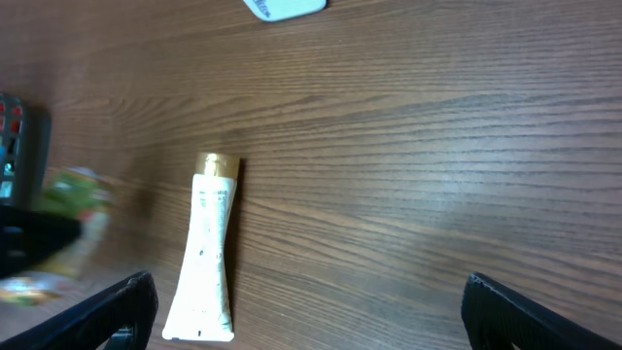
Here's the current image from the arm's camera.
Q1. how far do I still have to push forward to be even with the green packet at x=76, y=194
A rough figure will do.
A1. 0.22 m

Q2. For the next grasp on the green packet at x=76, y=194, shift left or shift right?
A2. left

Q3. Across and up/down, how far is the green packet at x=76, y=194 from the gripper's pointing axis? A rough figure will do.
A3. 0.25 m to the left, then 0.09 m down

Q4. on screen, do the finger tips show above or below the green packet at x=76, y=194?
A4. below

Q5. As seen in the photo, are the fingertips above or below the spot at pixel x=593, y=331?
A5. above

